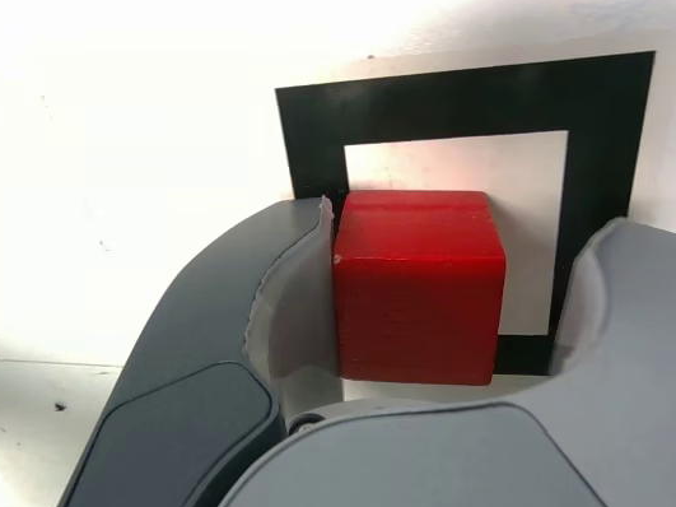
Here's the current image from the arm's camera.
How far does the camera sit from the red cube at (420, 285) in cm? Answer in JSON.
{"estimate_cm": 11.8}
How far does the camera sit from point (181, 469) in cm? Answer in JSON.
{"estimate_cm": 6.1}
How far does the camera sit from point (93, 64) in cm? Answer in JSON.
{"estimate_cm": 14.7}
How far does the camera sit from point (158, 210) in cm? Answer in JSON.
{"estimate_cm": 17.0}
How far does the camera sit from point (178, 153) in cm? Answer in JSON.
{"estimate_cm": 15.7}
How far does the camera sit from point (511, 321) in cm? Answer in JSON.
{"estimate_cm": 16.7}
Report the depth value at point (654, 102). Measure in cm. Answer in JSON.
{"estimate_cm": 12.6}
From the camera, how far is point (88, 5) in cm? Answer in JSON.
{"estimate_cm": 13.8}
